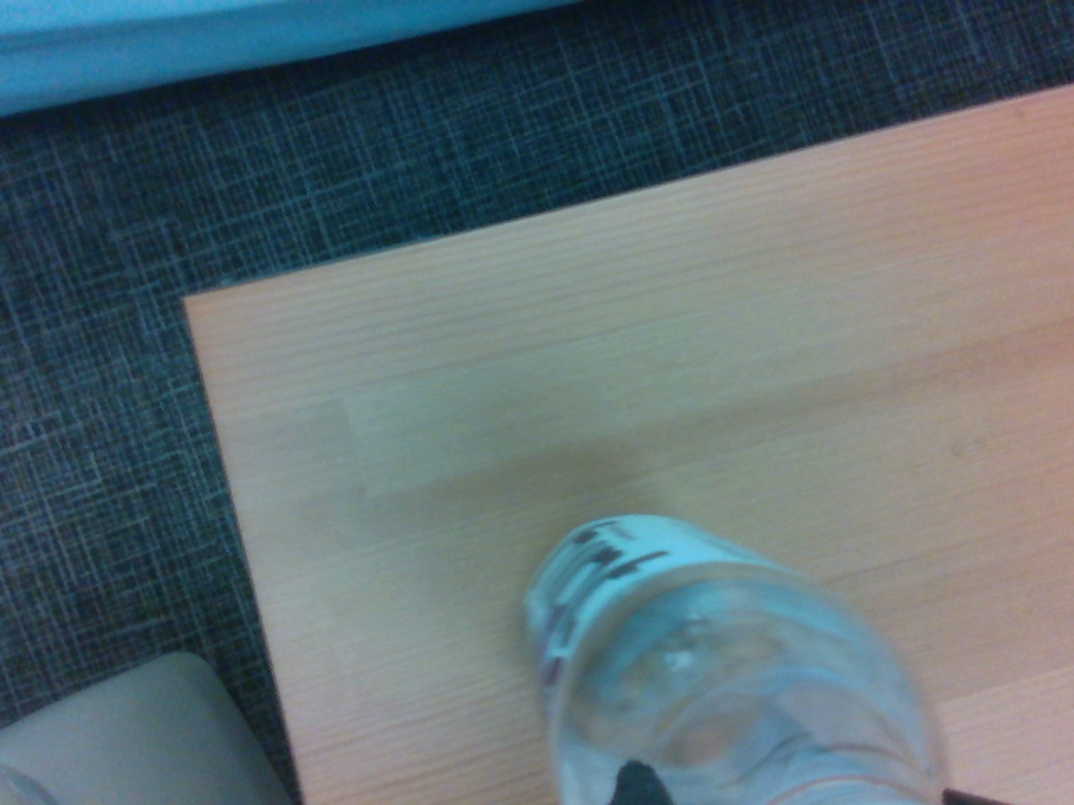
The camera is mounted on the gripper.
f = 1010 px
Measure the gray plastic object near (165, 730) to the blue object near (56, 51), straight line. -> roughly 40.3 cm
